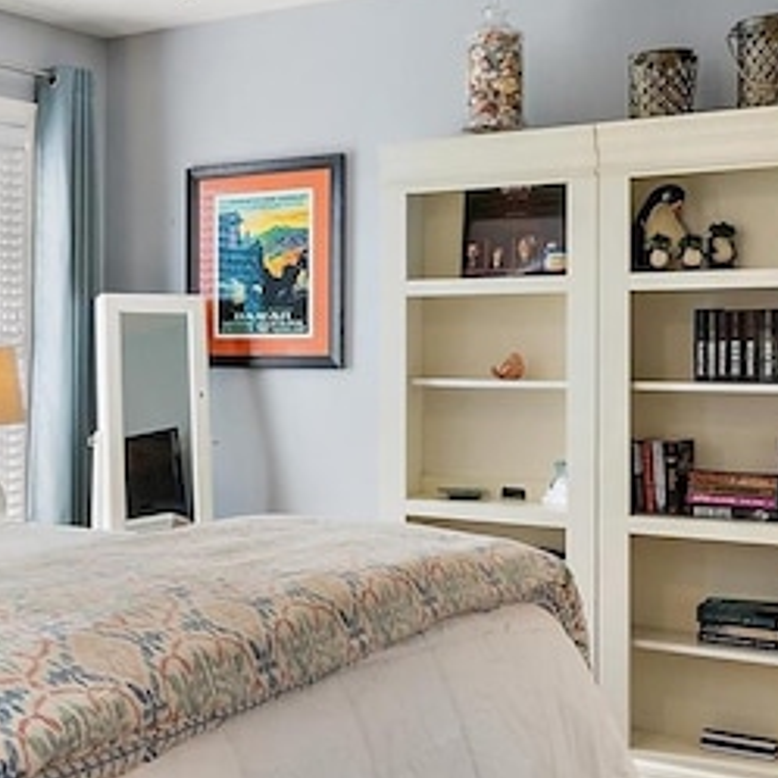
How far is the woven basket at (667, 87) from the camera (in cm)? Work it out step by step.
Opposite edges: (663, 47), (663, 118)
Real size ≈ 20.0 cm
Size in the image = 118 − 47 = 71 px
Focal length ≈ 1330 px
Depth = focal length × real size ÷ size in the image = 1330 × 20.0 ÷ 71 = 374.6 cm
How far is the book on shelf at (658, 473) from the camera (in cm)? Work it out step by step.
Opposite edges: (662, 438), (662, 516)
Real size ≈ 22.3 cm
Size in the image = 516 − 438 = 78 px
Depth = focal length × real size ÷ size in the image = 1330 × 22.3 ÷ 78 = 380.2 cm
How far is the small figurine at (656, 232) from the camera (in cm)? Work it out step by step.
Opposite edges: (660, 184), (659, 272)
Real size ≈ 25.3 cm
Size in the image = √((660 − 659)² + (272 − 184)²) = 88 px
Depth = focal length × real size ÷ size in the image = 1330 × 25.3 ÷ 88 = 382.4 cm
